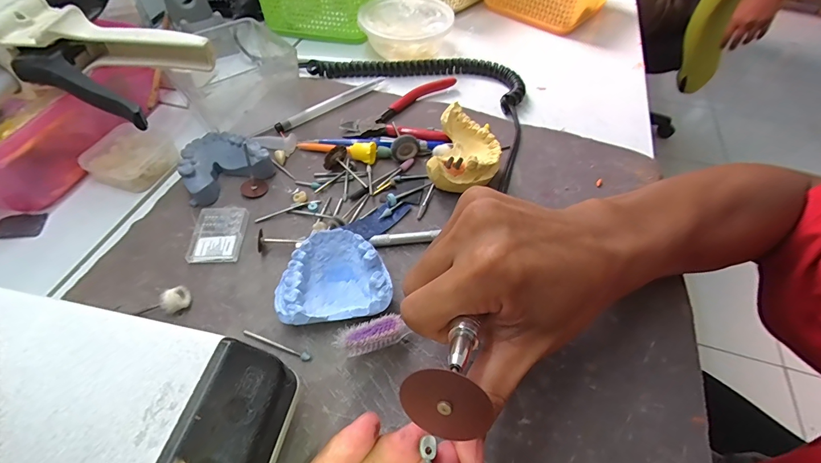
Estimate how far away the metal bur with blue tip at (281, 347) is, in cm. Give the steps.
Endpoints: (245, 330), (311, 359)
Real size ≈ 4.4 cm
Apparent size = √((311 − 245)² + (359 − 330)²) = 72 px
Focal length ≈ 380 px
Depth = focal length × real size / apparent size = 380 × 4.4 / 72 = 23.2 cm
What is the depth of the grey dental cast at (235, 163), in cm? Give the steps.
Endpoints: (184, 186), (266, 149)
Real size ≈ 7.4 cm
Apparent size = √((266 − 184)² + (186 − 149)²) = 90 px
Depth = focal length × real size / apparent size = 380 × 7.4 / 90 = 31.2 cm
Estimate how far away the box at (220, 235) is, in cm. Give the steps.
Endpoints: (187, 262), (246, 209)
Real size ≈ 5.8 cm
Apparent size = √((246 − 187)² + (262 − 209)²) = 79 px
Depth = focal length × real size / apparent size = 380 × 5.8 / 79 = 27.9 cm
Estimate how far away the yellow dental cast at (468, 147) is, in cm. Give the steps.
Endpoints: (457, 101), (457, 193)
Real size ≈ 7.4 cm
Apparent size = 193 − 101 = 92 px
Depth = focal length × real size / apparent size = 380 × 7.4 / 92 = 30.6 cm
